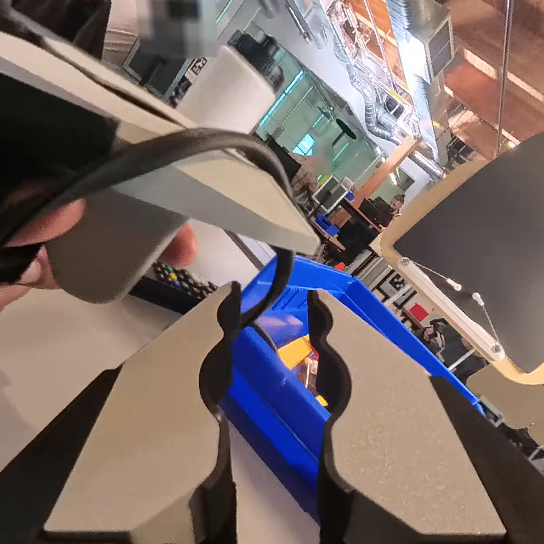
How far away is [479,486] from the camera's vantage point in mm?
66

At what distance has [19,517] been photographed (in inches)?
2.40

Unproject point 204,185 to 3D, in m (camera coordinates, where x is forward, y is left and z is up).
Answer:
(0.111, 0.017, 0.021)

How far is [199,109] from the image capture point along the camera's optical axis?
45.3 centimetres

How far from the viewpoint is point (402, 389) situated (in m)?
0.088

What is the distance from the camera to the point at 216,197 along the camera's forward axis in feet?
0.372

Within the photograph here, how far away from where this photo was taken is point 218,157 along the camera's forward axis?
0.116 m

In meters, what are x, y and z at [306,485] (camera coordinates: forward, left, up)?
(0.276, -0.024, -0.149)

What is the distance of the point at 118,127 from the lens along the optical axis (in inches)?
3.94

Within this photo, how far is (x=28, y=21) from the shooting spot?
14.5 centimetres

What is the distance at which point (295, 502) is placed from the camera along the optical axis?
0.255m
